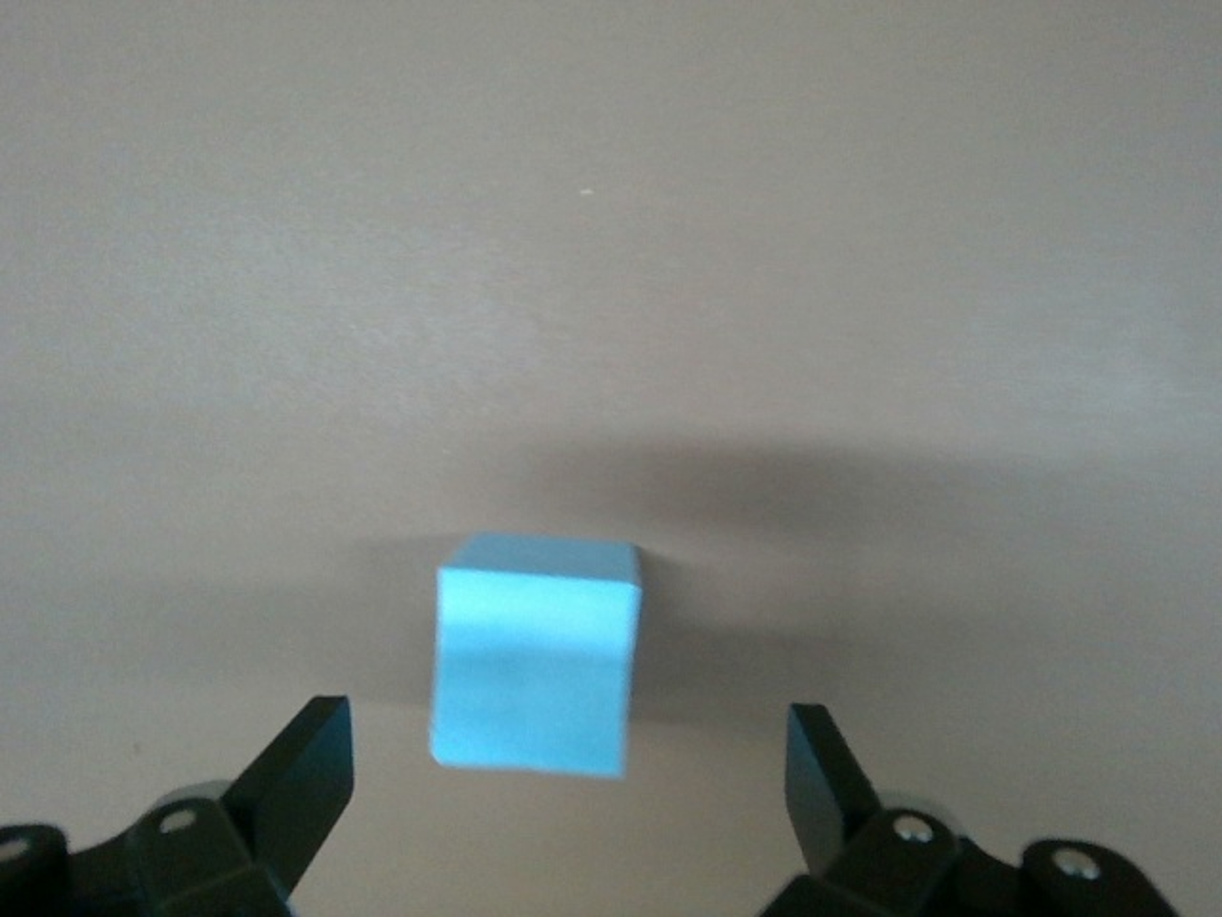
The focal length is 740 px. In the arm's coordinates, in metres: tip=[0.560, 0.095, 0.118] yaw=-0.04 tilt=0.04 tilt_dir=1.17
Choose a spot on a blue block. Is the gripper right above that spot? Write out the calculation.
Blue block: at (537, 612)
Where the gripper would land: (579, 671)
Error right in the picture ≈ -0.012 m
Error up in the picture ≈ 0.019 m
Picture right, in the arm's axes = (cos(yaw), sin(yaw)) = (cos(-0.04), sin(-0.04)) = (0.999, -0.040)
Picture up, in the arm's axes = (-sin(yaw), cos(yaw)) = (0.040, 0.999)
Move = error right · picture right + error up · picture up = -0.012 · (0.999, -0.040) + 0.019 · (0.040, 0.999) = (-0.011, 0.019) m
New position = tip + move = (0.560, 0.095) + (-0.011, 0.019) = (0.549, 0.114) m
Distance to move = √((-0.011)² + 0.019²) = 0.022 m
Lined up (within 0.02 m)? 0.022 ≥ 0.02, so no
